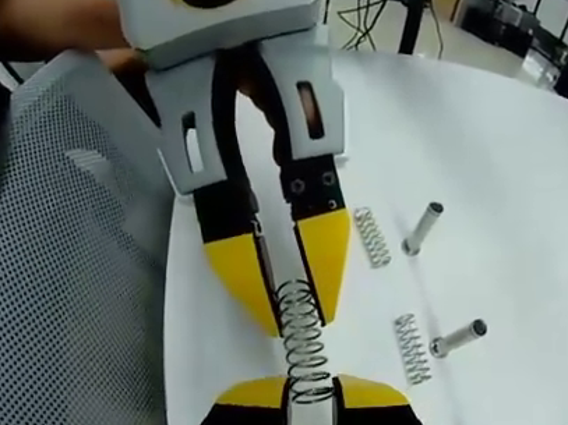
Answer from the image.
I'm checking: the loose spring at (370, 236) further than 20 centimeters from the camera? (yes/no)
Yes.
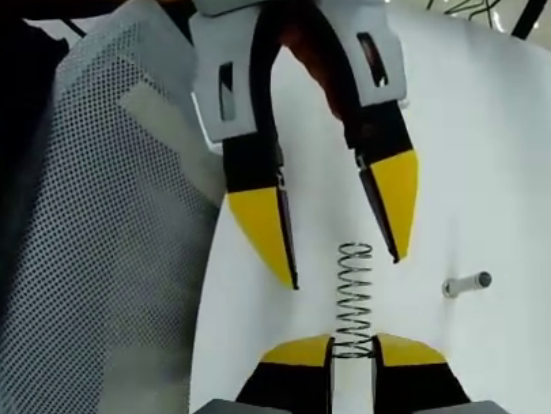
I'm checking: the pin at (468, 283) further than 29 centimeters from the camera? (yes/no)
No.
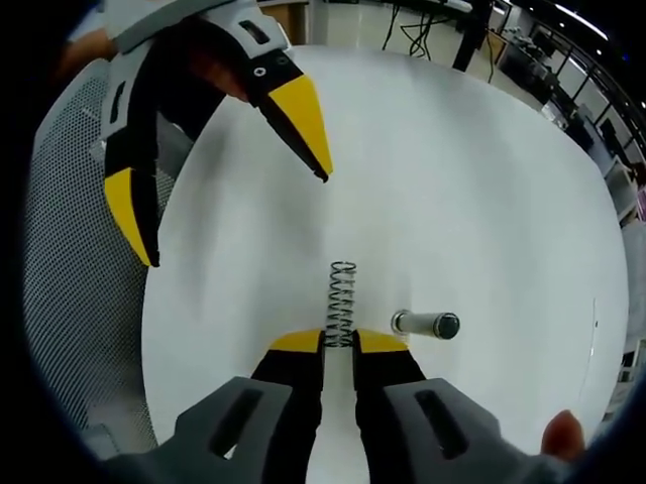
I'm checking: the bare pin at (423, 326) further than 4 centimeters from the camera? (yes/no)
Yes.
